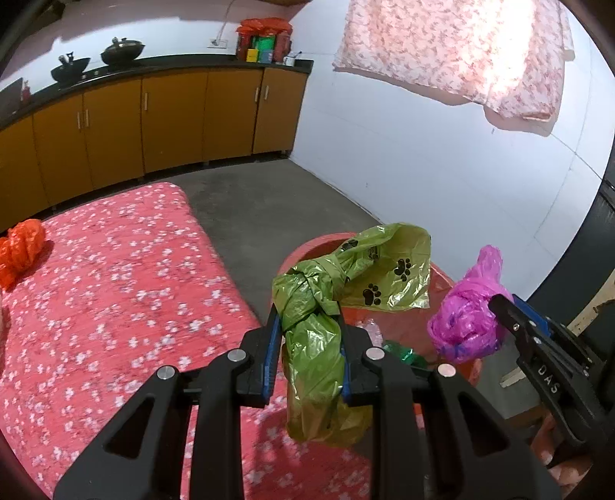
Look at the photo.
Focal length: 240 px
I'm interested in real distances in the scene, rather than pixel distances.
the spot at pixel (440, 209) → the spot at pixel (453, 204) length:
7.8 centimetres
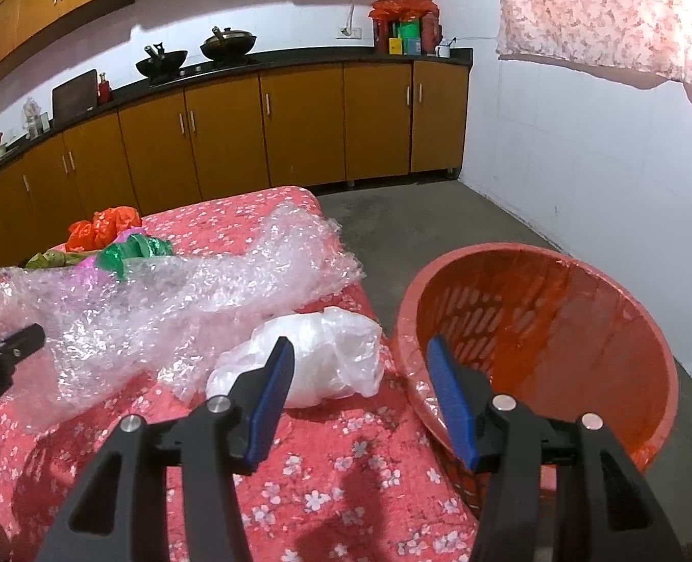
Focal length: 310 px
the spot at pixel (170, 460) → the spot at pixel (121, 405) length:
17.4 centimetres
